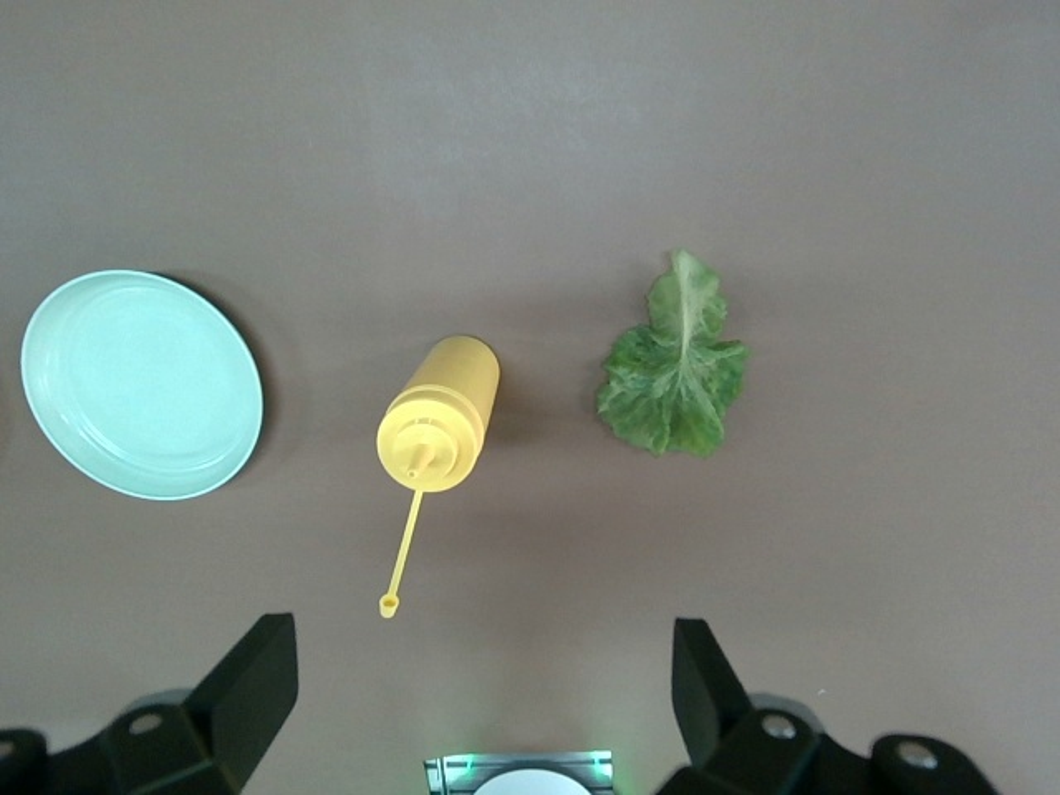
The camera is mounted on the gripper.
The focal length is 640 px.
Prompt: Tell me the coordinates of the yellow bottle in the camera's frame of reference, where the axes are x right, y down, z forward, in inches.
Response: (-2.3, 0.7, 14.8)

Prompt: Could you estimate the x, y, z coordinates of the leaf relative to the camera? I'd like them in inches, and the axes are x right, y down, z forward.
Response: (4.5, -0.6, 20.5)

